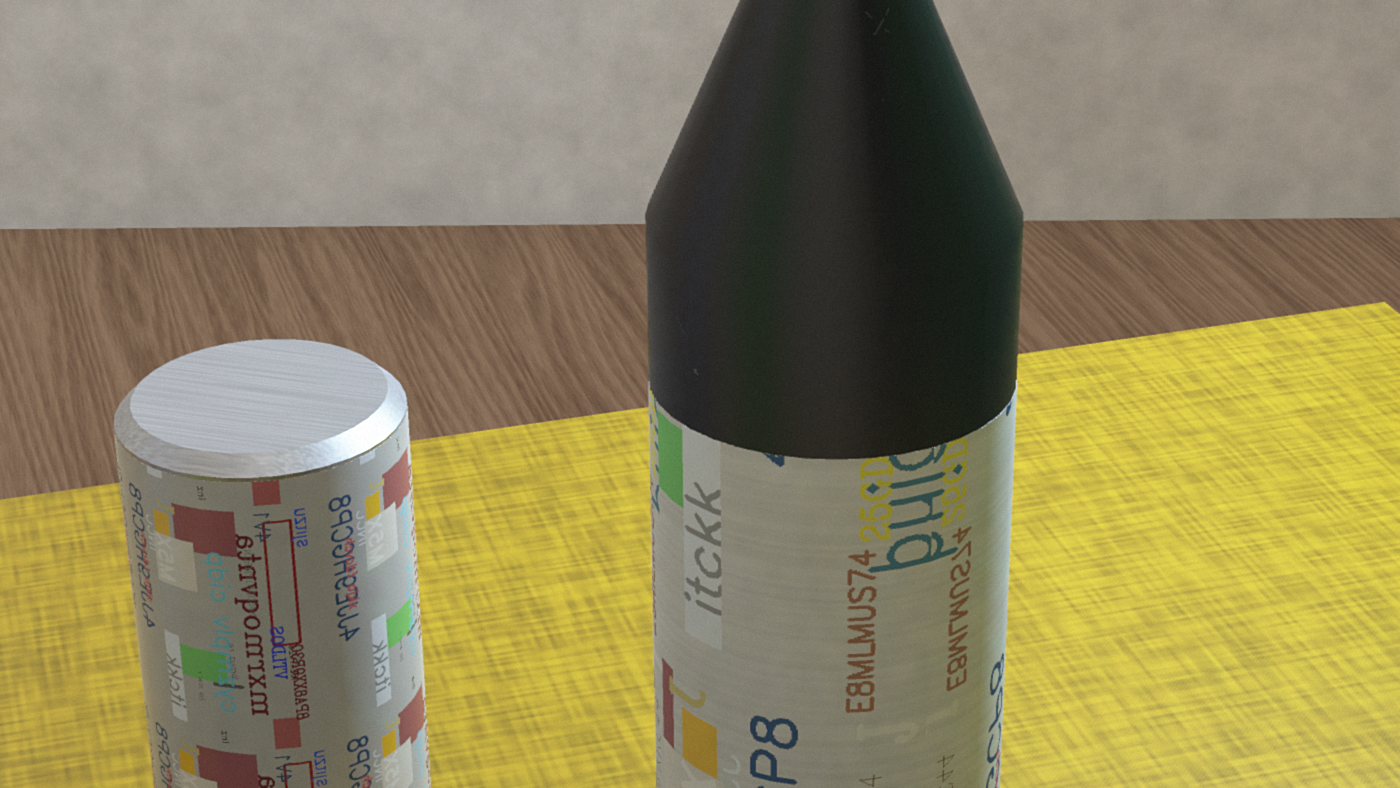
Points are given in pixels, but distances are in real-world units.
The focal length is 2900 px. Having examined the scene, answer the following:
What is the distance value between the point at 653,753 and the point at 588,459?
6.45 inches

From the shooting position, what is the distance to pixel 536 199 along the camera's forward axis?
303.5cm

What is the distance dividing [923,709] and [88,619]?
301 mm

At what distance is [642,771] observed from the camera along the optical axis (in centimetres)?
73.6

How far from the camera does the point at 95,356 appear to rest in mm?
2771

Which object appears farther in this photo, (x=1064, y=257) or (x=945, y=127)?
(x=1064, y=257)

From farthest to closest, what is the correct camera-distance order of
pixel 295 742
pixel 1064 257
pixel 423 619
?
pixel 1064 257 > pixel 423 619 > pixel 295 742

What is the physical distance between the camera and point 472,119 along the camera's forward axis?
2.995 metres

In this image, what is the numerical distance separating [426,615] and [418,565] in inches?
1.12

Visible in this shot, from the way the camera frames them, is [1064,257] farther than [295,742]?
Yes

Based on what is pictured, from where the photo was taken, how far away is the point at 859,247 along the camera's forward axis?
54.9 centimetres

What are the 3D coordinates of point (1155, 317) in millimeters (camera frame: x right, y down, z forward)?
(444, -75, 2826)

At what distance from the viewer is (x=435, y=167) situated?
3.019m

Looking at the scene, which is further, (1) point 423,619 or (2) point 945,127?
(1) point 423,619

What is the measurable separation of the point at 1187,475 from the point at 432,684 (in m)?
0.247

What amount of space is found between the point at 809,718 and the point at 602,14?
2.398 metres

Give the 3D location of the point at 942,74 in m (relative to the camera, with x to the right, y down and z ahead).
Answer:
(0.047, -0.061, 0.557)

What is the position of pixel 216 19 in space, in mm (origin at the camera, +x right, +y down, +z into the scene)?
(-491, -381, 2948)

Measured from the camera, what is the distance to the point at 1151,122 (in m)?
2.994

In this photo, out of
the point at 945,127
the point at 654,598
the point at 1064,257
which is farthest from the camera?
the point at 1064,257

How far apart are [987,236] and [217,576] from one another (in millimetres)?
194

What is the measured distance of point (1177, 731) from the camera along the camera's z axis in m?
0.750

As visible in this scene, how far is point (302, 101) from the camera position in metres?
2.987
